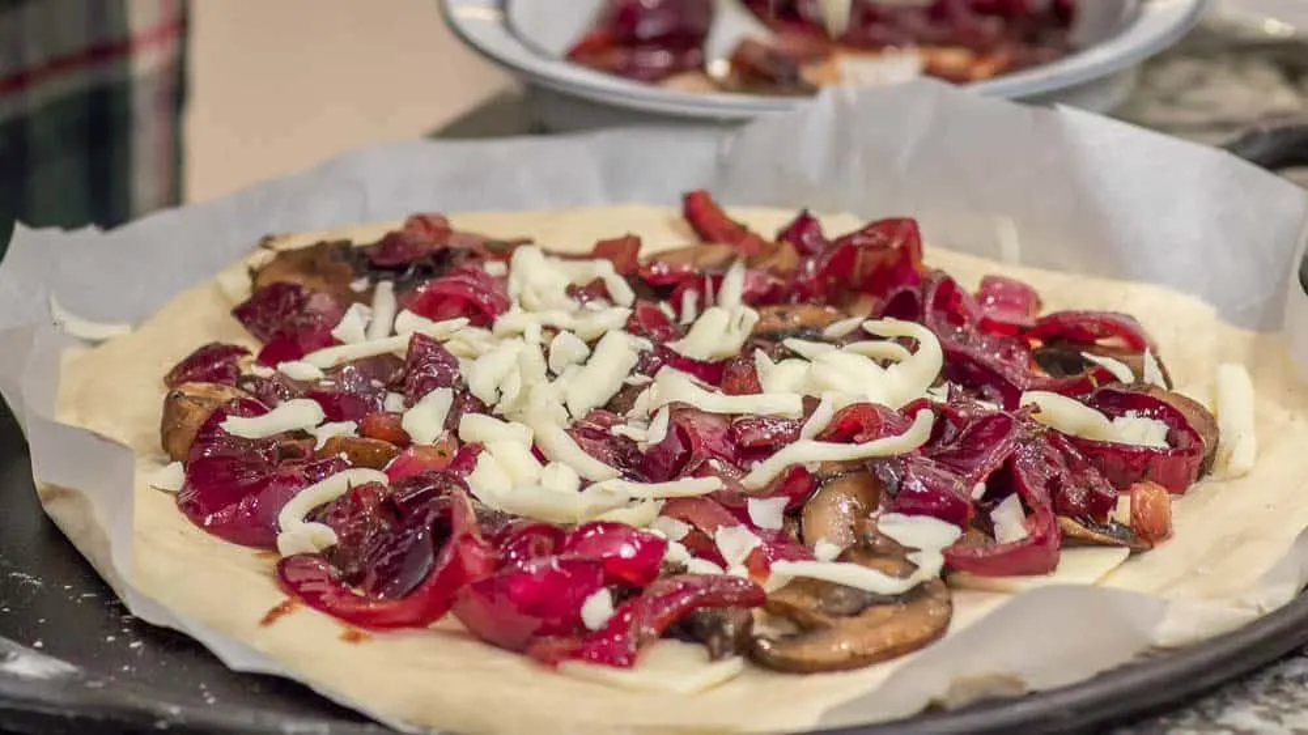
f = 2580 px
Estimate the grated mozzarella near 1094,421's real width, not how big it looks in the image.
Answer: Close to 0.6 cm.
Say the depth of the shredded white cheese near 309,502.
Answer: The camera is 52.0 cm from the shredded white cheese near 309,502.
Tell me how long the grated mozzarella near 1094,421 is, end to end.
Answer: 3.2 cm or so.
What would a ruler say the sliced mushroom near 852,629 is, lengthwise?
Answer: close to 3.7 cm
